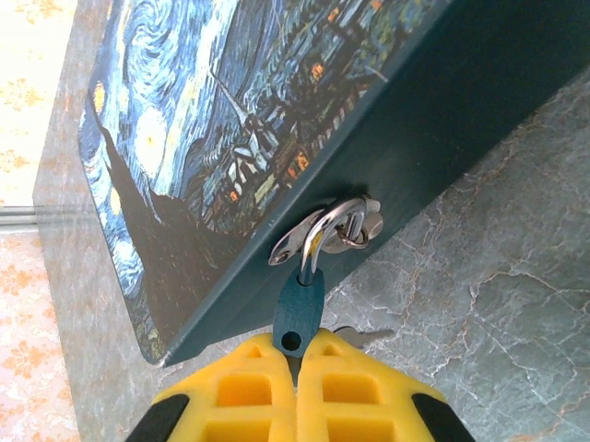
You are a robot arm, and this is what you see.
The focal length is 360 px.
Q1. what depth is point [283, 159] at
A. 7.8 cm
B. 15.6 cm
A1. A

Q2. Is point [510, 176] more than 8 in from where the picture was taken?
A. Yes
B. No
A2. B

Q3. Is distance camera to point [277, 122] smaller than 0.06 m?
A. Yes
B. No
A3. B

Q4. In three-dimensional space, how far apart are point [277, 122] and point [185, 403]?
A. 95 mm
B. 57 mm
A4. B

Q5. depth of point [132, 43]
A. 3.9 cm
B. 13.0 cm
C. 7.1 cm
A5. B

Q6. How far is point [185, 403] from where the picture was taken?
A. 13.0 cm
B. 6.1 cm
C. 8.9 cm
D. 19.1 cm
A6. B

